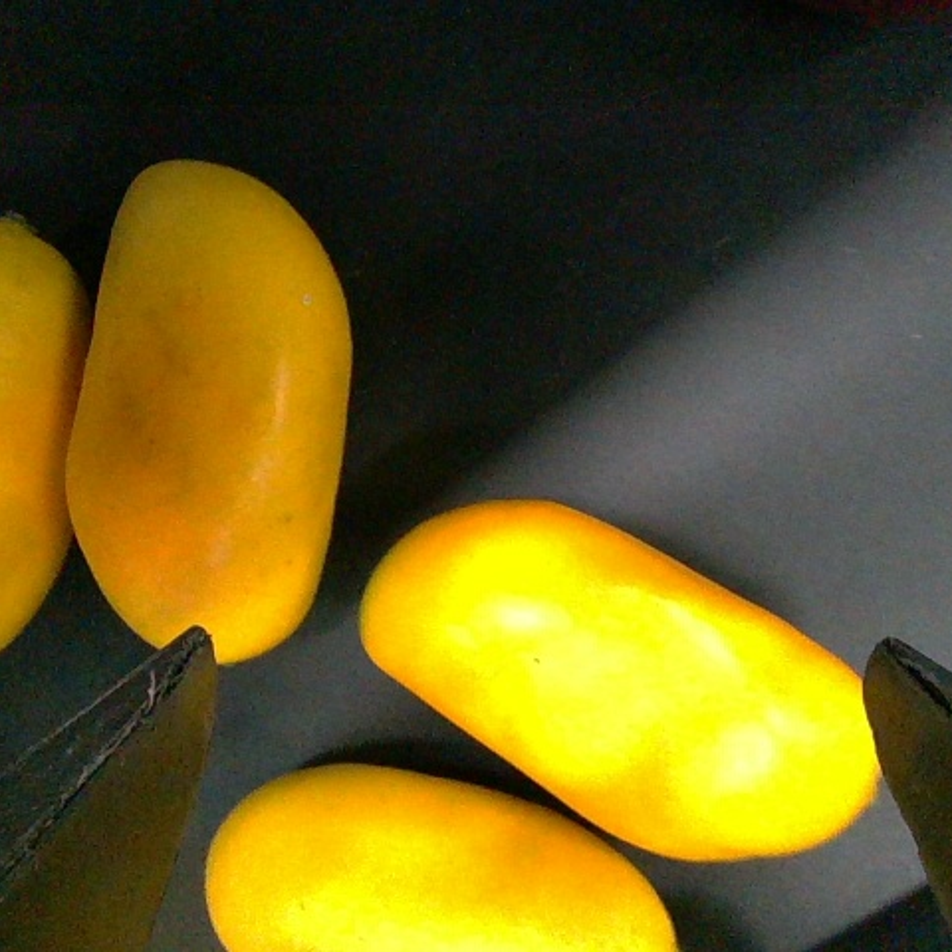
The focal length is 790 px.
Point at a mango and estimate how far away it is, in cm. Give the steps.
Location: (217, 387)
Edge pixels: (84, 387), (343, 436)
Size in pixels = sqrt((343 - 84)**2 + (436 - 387)**2) = 264 px
Physical size ~ 5.8 cm
Distance = focal length * physical size / size in pixels = 790 * 5.8 / 264 = 17.4 cm
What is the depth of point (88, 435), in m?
0.175
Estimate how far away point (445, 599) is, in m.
0.167
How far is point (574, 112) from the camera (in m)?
0.204
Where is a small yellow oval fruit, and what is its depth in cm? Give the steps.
Location: (344, 857)
Edge pixels: (209, 857), (623, 857)
Size in pixels = 623 - 209 = 414 px
Physical size ~ 9.7 cm
Distance = focal length * physical size / size in pixels = 790 * 9.7 / 414 = 18.5 cm
